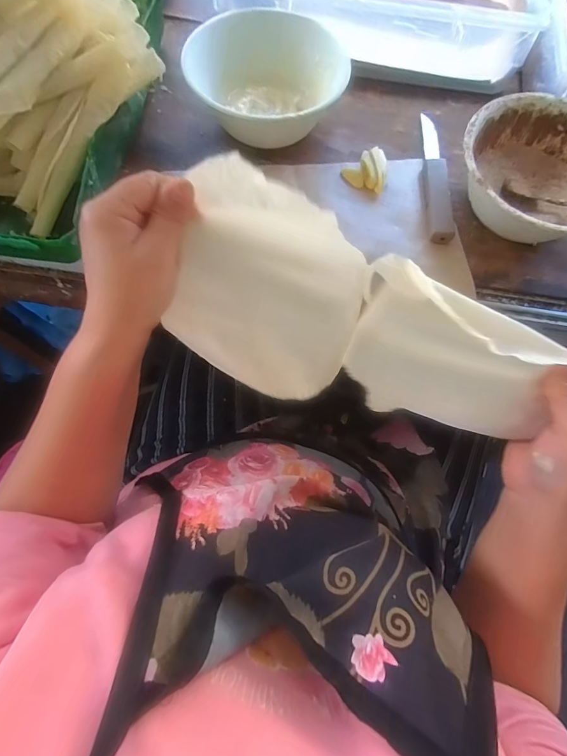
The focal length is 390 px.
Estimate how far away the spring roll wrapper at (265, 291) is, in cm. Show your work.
Edges: (185, 177), (366, 292)
Physical size across the view ≈ 15.1 cm
Size in the image = √((366 - 185)² + (292 - 177)²) = 214 px
Depth = focal length × physical size / size in the image = 390 × 15.1 / 214 = 27.5 cm
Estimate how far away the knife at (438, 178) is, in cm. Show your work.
Edges: (425, 114), (443, 244)
Physical size across the view ≈ 13.4 cm
Size in the image = √((443 - 425)² + (244 - 114)²) = 131 px
Depth = focal length × physical size / size in the image = 390 × 13.4 / 131 = 39.9 cm
